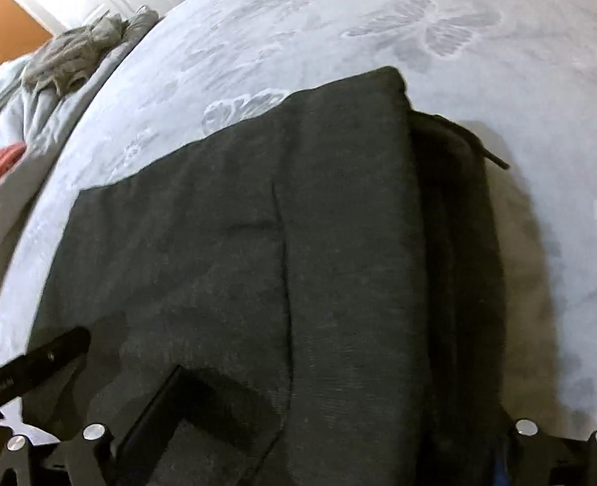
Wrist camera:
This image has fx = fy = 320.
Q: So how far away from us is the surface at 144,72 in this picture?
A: 56.8 cm
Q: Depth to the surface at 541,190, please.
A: 11.3 cm
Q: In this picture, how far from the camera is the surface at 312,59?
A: 24.6 cm
